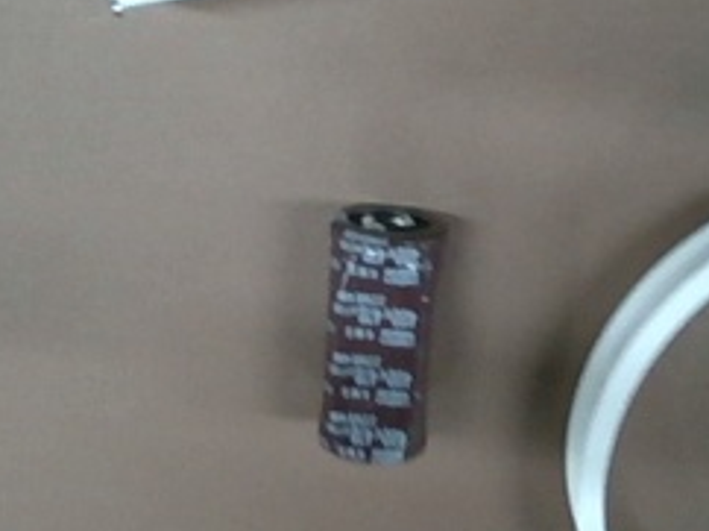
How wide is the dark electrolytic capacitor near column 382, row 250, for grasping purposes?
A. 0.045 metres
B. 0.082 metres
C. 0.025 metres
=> C. 0.025 metres
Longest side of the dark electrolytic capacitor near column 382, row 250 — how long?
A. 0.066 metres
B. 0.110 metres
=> A. 0.066 metres
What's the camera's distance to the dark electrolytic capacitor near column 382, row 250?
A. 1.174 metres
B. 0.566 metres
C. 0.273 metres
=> C. 0.273 metres
